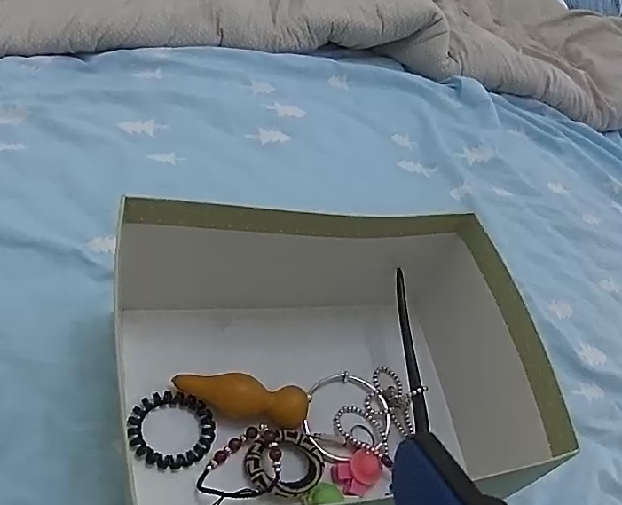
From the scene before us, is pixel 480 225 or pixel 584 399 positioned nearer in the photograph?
pixel 480 225

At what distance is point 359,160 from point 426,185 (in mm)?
75

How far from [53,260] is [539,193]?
21.45 inches

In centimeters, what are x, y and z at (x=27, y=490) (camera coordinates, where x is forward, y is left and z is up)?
(25.6, 15.4, -13.6)

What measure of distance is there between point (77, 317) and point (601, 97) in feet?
2.928

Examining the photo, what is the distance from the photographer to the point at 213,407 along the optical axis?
0.332 meters

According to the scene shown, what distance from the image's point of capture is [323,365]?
37.9 centimetres

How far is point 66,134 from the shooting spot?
0.470 metres

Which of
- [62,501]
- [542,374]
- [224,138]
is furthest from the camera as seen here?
[224,138]

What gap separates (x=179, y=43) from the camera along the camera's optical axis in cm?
61.4

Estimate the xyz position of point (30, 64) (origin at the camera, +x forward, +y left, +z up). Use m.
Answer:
(0.533, 0.304, 0.220)

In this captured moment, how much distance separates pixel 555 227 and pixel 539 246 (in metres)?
0.057

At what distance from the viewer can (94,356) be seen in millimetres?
329

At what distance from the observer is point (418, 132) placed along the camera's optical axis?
631 millimetres

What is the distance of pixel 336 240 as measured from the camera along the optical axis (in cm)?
34.6

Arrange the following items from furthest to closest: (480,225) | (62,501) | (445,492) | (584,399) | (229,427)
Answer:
1. (584,399)
2. (480,225)
3. (229,427)
4. (62,501)
5. (445,492)

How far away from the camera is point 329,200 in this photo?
507 millimetres

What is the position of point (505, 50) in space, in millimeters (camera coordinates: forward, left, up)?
(773, -317, 306)

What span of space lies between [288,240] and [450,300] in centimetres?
13.7

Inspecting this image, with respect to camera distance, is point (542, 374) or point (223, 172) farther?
point (223, 172)

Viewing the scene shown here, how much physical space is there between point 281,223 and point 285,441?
134 mm

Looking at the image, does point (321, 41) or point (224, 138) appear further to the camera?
point (321, 41)

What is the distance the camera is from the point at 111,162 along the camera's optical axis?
1.512 ft
